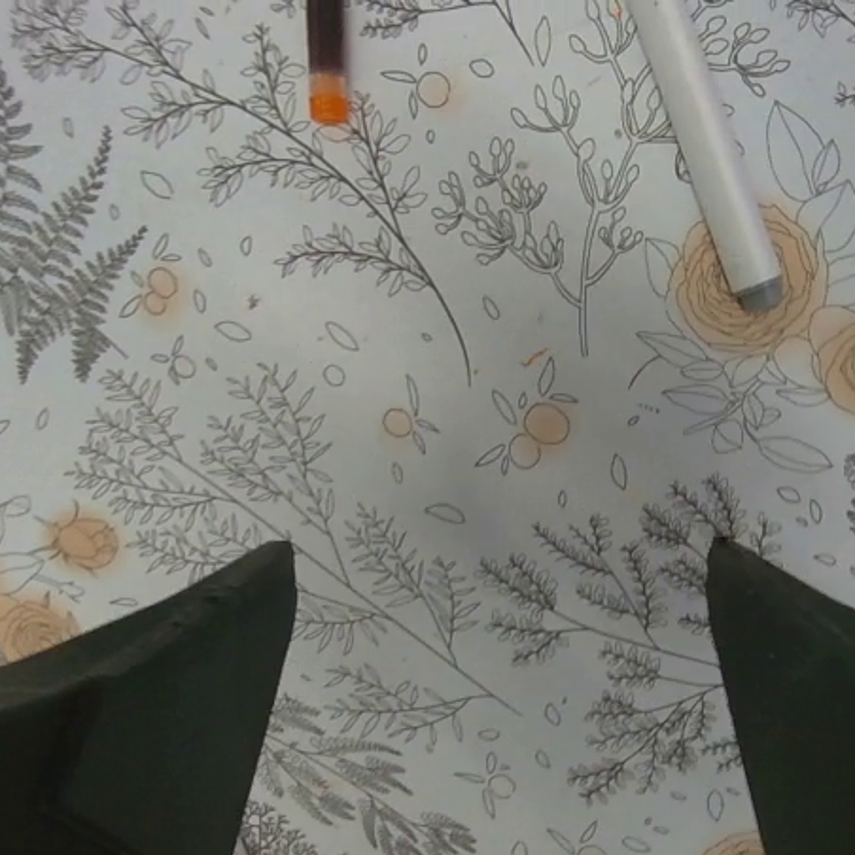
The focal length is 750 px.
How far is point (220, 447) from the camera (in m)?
0.218
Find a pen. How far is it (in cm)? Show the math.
Pixel: (666, 33)
Endpoints: (686, 159), (735, 140)
Size in the image = √((735 - 686)² + (159 - 140)²) = 53 px
Real size ≈ 1.3 cm
Depth = focal length × real size / size in the image = 750 × 1.3 / 53 = 18.4 cm
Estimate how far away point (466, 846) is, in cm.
23.4
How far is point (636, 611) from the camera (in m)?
0.215
